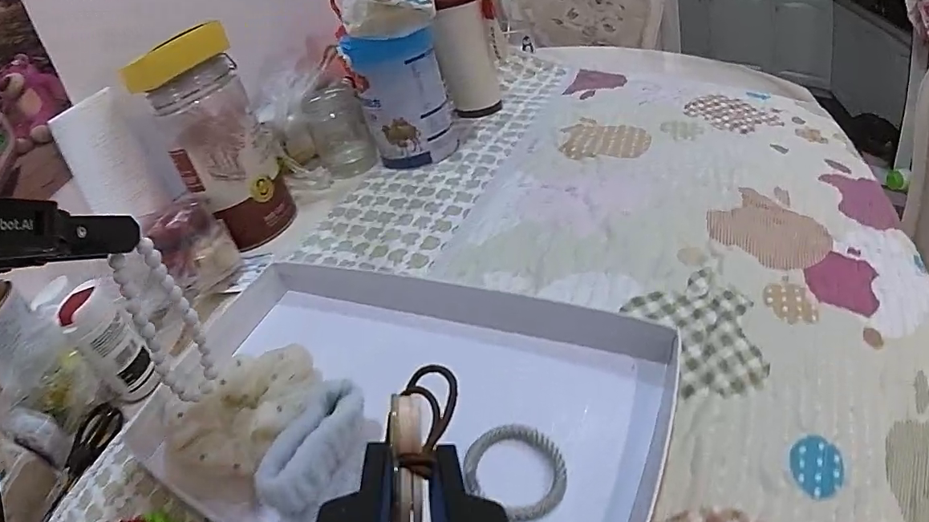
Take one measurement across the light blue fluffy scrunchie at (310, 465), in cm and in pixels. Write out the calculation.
Physical size ~ 7.6 cm
Opposite edges: (277, 510), (364, 405)
Apparent size = sqrt((364 - 277)**2 + (510 - 405)**2) = 136 px
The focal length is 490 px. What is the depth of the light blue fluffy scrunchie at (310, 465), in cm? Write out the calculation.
Depth = focal length * physical size / apparent size = 490 * 7.6 / 136 = 27.4 cm
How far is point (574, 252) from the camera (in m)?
0.38
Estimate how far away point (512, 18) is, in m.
1.17
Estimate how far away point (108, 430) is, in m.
0.38
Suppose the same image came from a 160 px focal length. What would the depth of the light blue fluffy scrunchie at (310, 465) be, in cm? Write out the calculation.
Depth = focal length * physical size / apparent size = 160 * 7.6 / 136 = 8.9 cm
